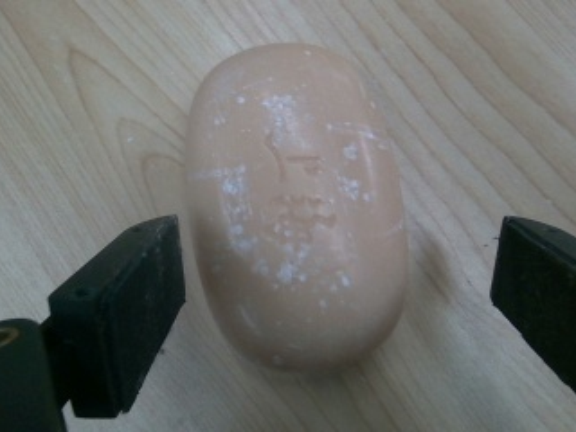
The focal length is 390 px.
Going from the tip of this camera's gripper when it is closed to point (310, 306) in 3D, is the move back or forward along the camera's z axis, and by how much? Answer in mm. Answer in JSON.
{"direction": "back", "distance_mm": 18}

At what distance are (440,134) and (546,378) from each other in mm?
82

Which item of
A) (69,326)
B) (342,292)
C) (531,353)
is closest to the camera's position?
(69,326)

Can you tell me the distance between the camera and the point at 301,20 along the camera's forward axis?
134mm

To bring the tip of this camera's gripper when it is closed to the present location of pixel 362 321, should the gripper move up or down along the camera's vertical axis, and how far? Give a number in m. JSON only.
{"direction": "down", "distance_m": 0.020}

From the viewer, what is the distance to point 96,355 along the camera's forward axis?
0.208 ft

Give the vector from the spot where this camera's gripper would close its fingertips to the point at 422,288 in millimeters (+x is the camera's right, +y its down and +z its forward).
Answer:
(27, 16, 7)

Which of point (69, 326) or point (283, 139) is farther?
point (283, 139)

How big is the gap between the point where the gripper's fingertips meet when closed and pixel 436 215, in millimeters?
35

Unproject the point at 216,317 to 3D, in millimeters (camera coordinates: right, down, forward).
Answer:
(-18, 27, 104)

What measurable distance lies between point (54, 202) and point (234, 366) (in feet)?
0.25

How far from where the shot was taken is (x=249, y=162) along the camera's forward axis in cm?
9.8

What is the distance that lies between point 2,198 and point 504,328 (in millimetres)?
162

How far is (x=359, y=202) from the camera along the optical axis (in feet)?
0.32

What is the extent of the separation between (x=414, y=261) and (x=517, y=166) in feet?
0.15

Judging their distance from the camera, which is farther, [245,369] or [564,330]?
[245,369]

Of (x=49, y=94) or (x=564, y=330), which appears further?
(x=49, y=94)

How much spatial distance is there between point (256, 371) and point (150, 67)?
0.342 feet

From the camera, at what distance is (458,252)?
120 mm

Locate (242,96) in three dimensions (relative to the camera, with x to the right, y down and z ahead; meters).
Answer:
(-0.012, -0.031, 0.102)

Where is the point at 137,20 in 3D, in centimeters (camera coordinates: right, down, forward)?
(-5.1, -6.7, 13.6)

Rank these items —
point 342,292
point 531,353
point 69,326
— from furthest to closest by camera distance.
1. point 531,353
2. point 342,292
3. point 69,326

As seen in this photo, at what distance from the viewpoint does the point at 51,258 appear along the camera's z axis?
0.12m

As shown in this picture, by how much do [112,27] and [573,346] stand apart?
0.16 m

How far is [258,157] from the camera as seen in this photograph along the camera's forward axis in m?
0.10

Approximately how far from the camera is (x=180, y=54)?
13.3 cm

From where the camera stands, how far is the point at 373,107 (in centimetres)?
10.7
